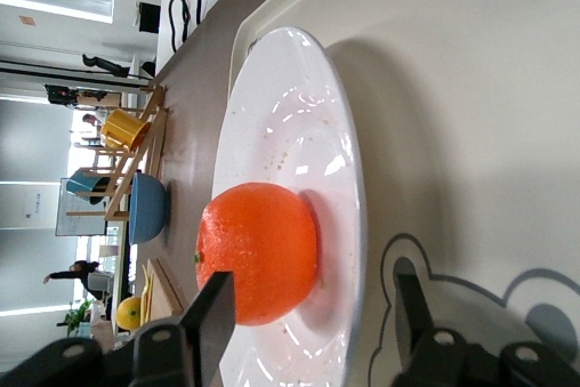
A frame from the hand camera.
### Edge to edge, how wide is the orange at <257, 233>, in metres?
0.060 metres

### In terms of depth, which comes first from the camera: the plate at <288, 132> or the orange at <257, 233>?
the orange

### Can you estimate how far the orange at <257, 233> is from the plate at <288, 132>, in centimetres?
7.8 centimetres

